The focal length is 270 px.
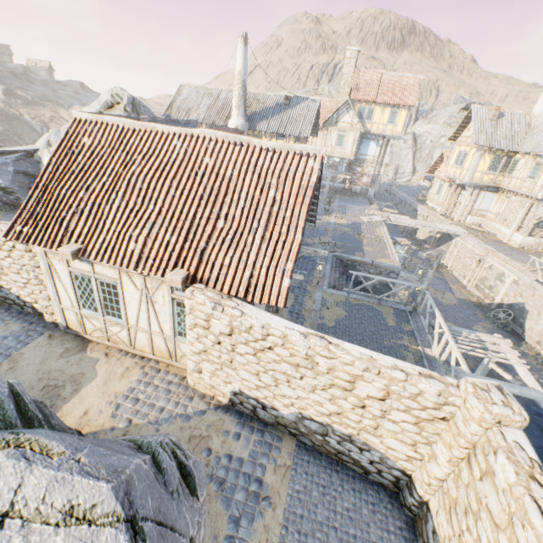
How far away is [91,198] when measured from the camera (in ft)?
24.3

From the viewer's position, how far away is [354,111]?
29.6 m

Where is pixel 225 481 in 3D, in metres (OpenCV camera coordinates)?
(-0.94, 4.27, 5.52)

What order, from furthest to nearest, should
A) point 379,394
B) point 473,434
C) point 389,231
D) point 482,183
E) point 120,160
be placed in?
1. point 389,231
2. point 482,183
3. point 120,160
4. point 379,394
5. point 473,434

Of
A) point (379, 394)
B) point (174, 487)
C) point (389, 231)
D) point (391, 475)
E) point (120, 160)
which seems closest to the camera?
point (174, 487)

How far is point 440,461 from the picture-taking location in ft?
15.1

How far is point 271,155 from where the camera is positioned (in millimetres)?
7266

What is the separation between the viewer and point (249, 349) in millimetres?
5883

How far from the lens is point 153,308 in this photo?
7051mm

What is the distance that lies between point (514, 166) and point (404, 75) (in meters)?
15.3

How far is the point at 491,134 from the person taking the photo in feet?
75.8

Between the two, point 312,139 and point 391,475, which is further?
point 312,139

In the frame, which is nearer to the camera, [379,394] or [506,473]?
[506,473]

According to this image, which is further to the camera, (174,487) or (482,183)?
(482,183)

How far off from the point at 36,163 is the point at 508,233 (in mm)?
36826

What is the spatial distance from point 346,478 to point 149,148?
9642mm

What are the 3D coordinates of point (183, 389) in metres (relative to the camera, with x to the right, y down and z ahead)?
(-2.34, 3.15, 7.22)

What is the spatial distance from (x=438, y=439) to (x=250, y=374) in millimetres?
3724

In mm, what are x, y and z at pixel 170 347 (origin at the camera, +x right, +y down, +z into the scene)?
(-2840, 2127, 7605)

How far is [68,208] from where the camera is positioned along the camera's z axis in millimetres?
7285

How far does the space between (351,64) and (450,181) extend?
16.8 metres

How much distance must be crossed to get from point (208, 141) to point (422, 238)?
2948 cm

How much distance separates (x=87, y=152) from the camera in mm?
7906
